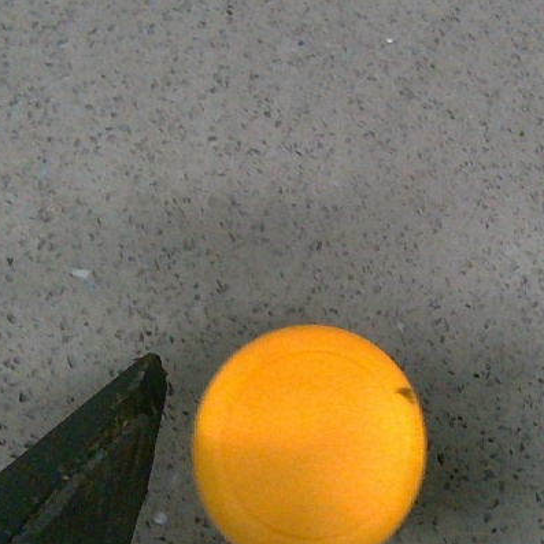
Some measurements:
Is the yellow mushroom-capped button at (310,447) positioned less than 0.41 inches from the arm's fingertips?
No.
